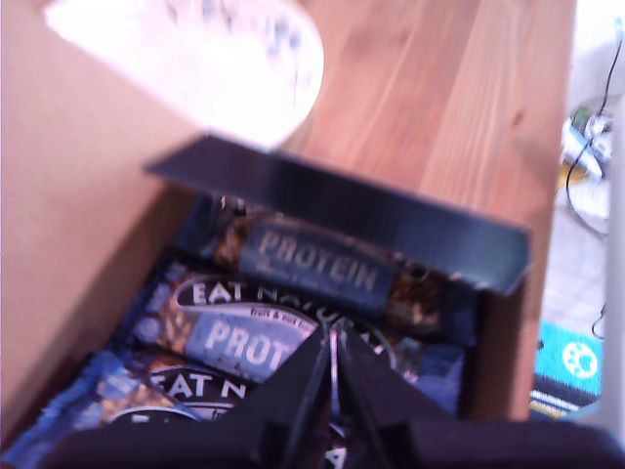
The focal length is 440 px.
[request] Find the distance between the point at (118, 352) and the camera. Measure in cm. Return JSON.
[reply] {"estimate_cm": 17.1}
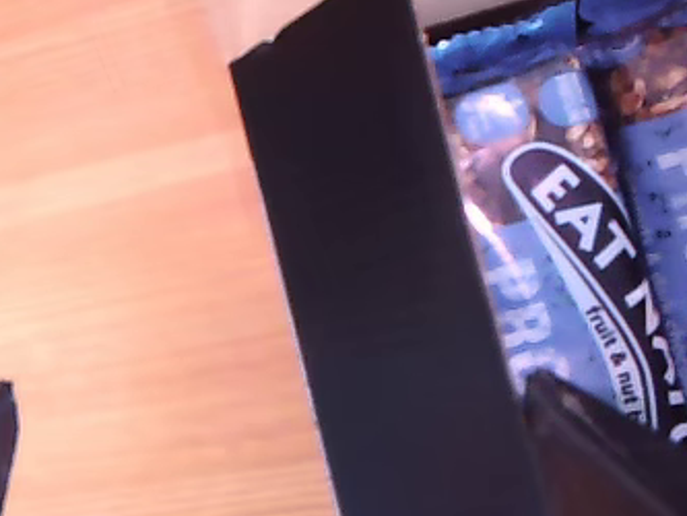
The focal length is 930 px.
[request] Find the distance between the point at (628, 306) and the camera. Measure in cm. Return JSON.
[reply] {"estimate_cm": 17.7}
